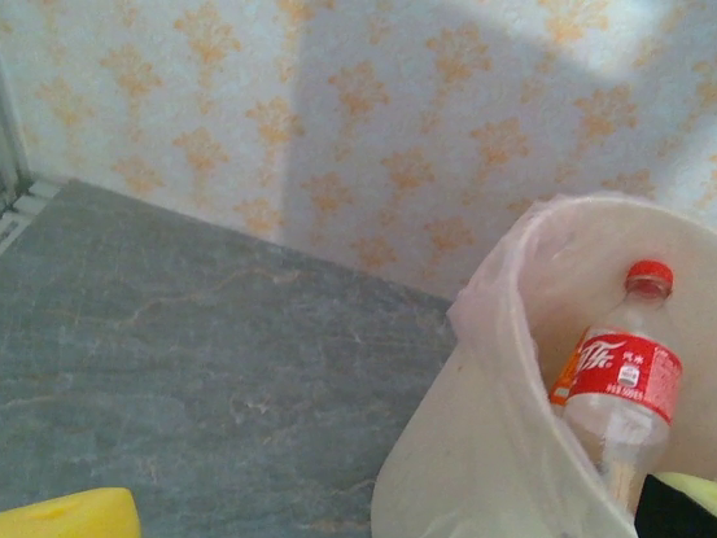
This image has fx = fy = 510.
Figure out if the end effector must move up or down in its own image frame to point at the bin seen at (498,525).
Down
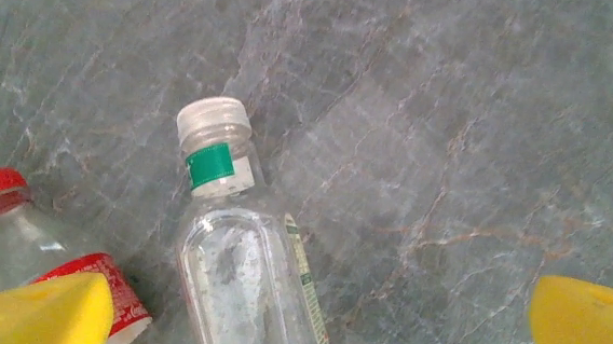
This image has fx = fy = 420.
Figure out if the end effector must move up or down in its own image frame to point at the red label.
Down
